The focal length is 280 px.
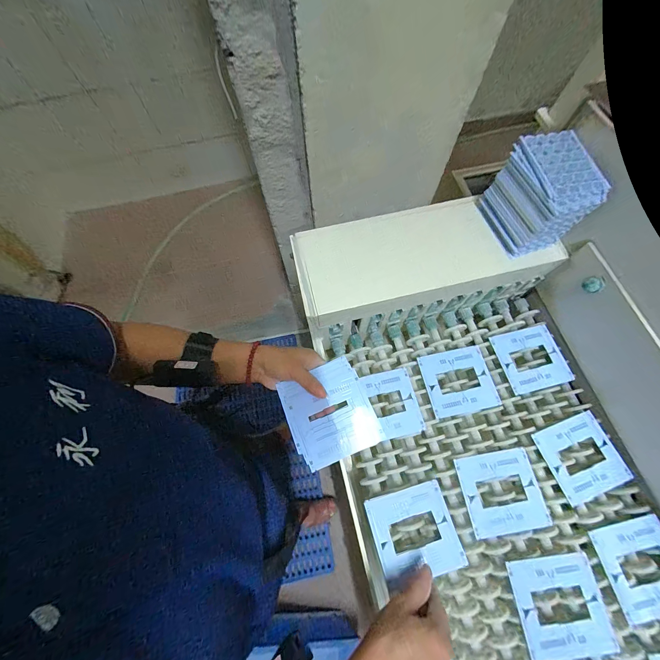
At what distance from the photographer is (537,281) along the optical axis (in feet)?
1.583

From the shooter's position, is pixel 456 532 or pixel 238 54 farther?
pixel 238 54

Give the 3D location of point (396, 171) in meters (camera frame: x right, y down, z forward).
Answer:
(0.161, -0.385, 0.686)

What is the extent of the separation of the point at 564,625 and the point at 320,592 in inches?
41.34

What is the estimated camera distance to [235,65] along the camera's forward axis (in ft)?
1.518

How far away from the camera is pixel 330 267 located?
471 millimetres

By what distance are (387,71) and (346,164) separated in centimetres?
18.1

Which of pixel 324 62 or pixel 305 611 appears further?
pixel 305 611

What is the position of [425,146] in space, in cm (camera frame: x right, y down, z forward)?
(21.7, -41.5, 64.0)

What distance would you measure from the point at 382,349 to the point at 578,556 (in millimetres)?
380

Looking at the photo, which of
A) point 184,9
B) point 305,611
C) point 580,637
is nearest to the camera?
point 580,637

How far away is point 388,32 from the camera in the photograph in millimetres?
442

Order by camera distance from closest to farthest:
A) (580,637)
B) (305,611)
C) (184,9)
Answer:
(580,637) → (184,9) → (305,611)

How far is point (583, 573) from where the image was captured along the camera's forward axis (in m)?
0.369

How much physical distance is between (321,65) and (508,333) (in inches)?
21.40

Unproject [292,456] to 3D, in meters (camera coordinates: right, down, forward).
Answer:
(-0.173, 0.584, 1.302)

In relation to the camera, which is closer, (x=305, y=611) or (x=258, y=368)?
(x=258, y=368)

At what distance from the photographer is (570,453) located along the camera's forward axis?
43.1cm

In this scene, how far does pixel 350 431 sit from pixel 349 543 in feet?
3.574

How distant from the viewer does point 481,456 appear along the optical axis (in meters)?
0.422

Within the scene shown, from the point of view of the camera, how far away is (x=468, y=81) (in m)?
0.534

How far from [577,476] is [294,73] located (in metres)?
0.765

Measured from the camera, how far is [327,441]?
383 mm
